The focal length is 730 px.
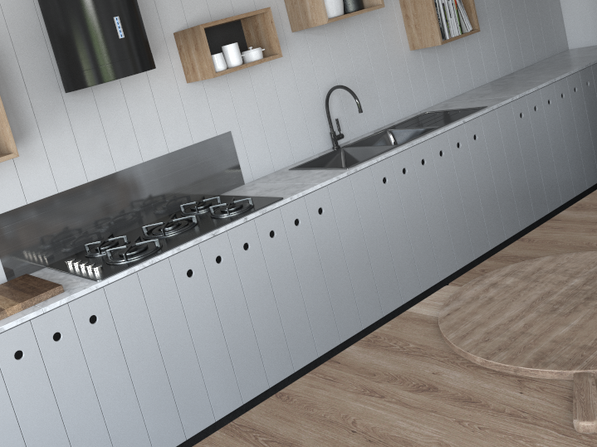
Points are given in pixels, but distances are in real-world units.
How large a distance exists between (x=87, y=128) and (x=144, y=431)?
137 cm

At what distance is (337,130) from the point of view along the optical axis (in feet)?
14.2

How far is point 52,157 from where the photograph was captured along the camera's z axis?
320 cm

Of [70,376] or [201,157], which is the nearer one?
[70,376]

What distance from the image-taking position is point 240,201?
11.3ft

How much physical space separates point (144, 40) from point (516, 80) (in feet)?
9.40

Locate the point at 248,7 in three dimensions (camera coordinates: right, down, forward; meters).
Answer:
(-0.27, -1.16, 3.86)

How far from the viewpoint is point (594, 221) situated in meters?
2.20

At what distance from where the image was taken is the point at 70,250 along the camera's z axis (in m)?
3.28

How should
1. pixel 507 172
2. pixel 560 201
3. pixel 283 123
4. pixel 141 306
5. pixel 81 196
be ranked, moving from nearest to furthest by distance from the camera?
pixel 141 306 < pixel 81 196 < pixel 283 123 < pixel 507 172 < pixel 560 201

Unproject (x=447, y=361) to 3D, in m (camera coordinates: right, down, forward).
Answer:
(0.31, 0.29, 1.62)

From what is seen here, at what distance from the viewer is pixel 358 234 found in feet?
12.0

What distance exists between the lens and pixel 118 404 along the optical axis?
2864mm

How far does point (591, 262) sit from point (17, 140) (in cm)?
233

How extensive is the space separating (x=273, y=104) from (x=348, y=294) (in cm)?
112

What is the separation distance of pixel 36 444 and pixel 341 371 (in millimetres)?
1512

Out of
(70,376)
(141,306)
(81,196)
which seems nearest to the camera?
(70,376)

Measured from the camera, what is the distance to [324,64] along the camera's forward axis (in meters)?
4.23

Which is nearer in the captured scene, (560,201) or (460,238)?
(460,238)

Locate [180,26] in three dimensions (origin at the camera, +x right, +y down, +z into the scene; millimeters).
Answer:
(-593, -994, 3595)

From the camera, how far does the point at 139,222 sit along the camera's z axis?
351 centimetres

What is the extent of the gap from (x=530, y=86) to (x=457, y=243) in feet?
3.96

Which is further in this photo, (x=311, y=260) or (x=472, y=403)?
(x=311, y=260)
